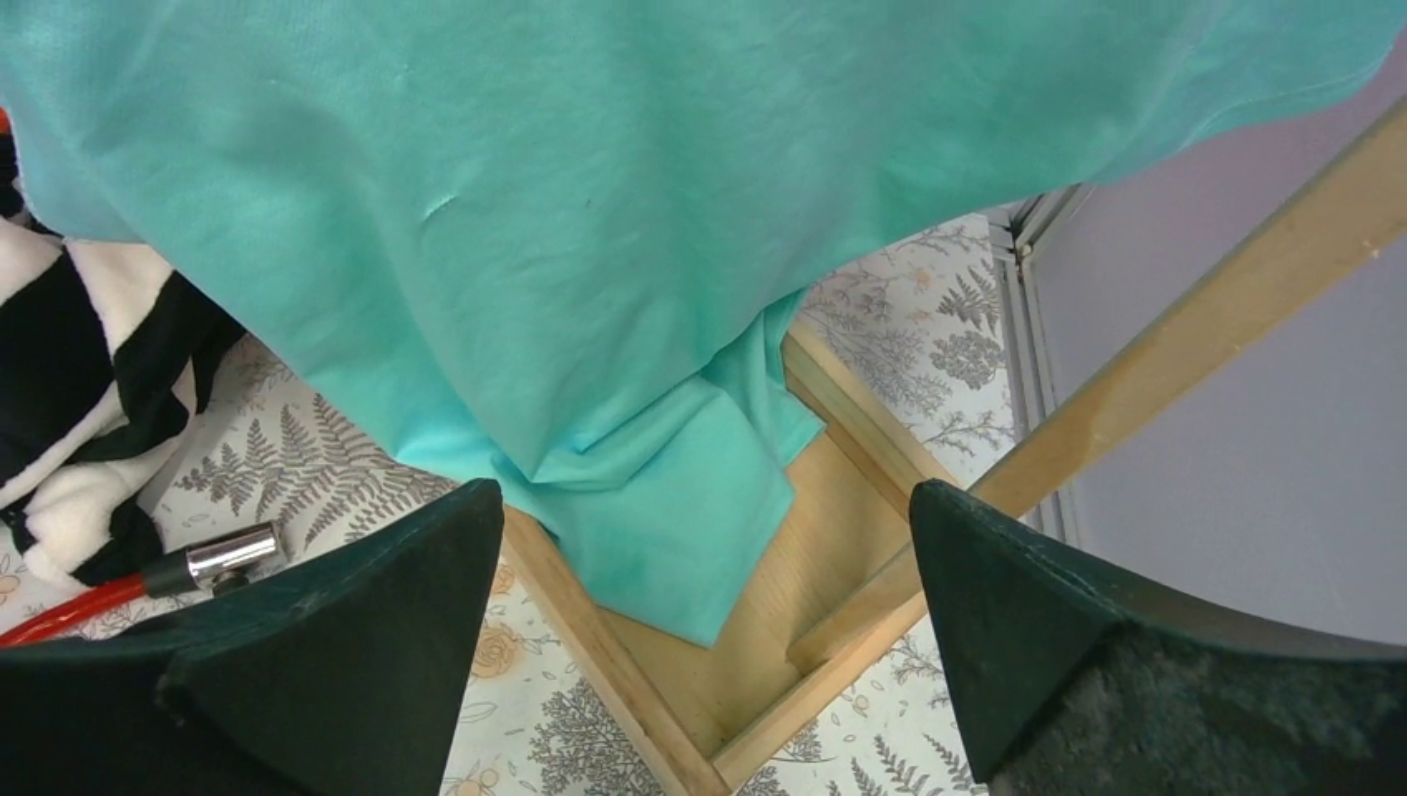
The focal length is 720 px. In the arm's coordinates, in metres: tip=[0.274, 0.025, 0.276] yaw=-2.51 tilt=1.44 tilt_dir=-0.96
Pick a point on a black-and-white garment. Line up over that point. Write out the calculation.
Black-and-white garment: at (115, 335)
Going straight down, the gripper lands at: (619, 698)
Error right in the picture ≈ -0.261 m
Error up in the picture ≈ 0.151 m
Picture right, in the arm's axes = (cos(yaw), sin(yaw)) = (cos(-2.51), sin(-2.51)) = (-0.807, -0.590)
Picture up, in the arm's axes = (-sin(yaw), cos(yaw)) = (0.590, -0.807)
Move = error right × picture right + error up × picture up = -0.261 × (-0.807, -0.590) + 0.151 × (0.590, -0.807) = (0.300, 0.032) m
New position = tip + move = (0.274, 0.025) + (0.300, 0.032) = (0.574, 0.057) m
Distance to move = √(0.300² + 0.032²) = 0.302 m
Lined up to begin with (within 0.02 m)? 0.302 ≥ 0.02, so no
